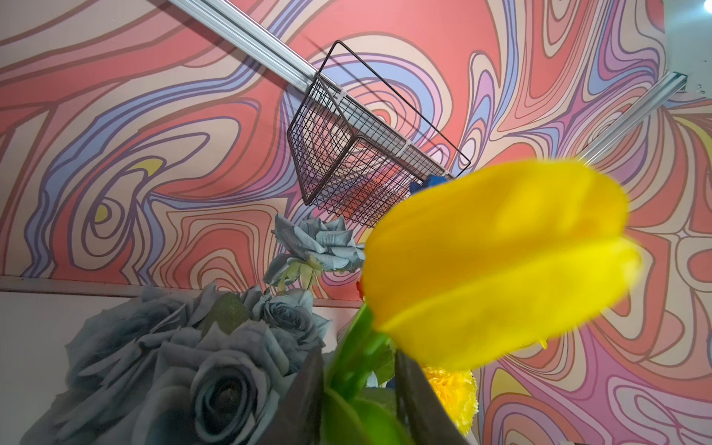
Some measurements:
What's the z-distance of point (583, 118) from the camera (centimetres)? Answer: 64.5 centimeters.
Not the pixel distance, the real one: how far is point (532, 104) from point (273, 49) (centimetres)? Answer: 56.5 centimeters.
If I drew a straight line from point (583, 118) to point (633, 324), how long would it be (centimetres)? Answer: 48.7 centimeters.
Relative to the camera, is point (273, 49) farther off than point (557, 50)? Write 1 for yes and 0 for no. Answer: 0
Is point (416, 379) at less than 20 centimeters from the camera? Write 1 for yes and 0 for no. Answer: 1
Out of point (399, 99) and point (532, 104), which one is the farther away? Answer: Point (532, 104).
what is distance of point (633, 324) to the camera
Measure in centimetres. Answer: 58.5 centimeters.
